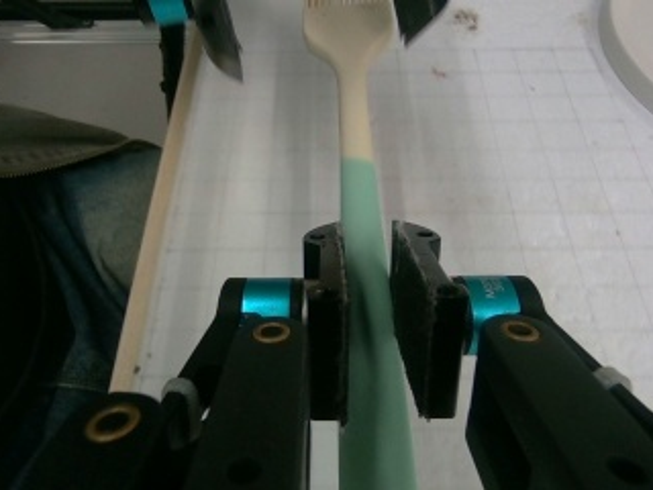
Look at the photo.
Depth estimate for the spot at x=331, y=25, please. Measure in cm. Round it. about 16 centimetres
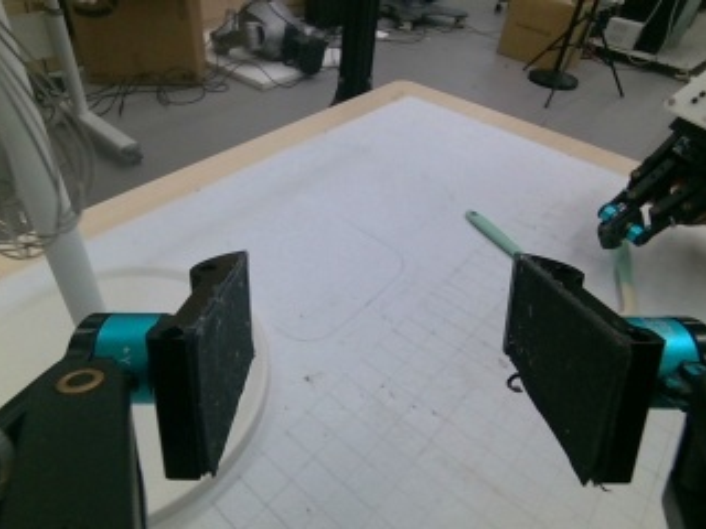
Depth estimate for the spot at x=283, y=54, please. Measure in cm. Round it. about 239 centimetres
